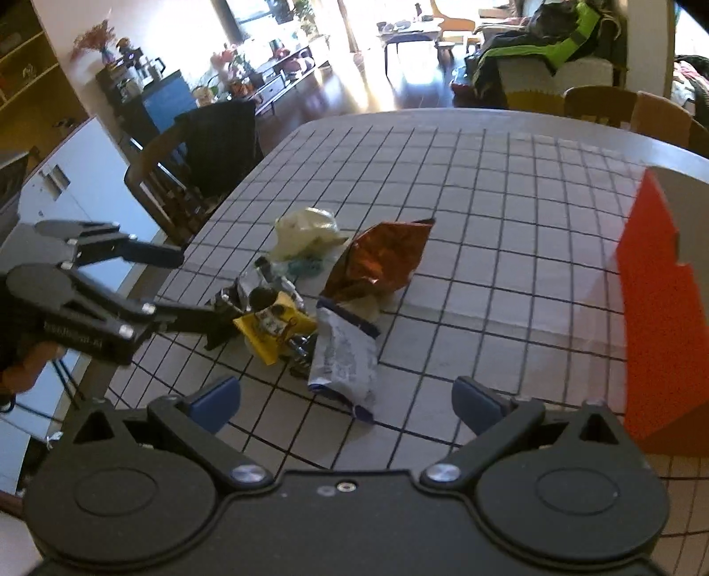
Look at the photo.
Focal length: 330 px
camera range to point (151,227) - 183 centimeters
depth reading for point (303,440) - 24 centimeters
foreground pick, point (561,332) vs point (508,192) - Point (561,332)
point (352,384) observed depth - 23 centimeters
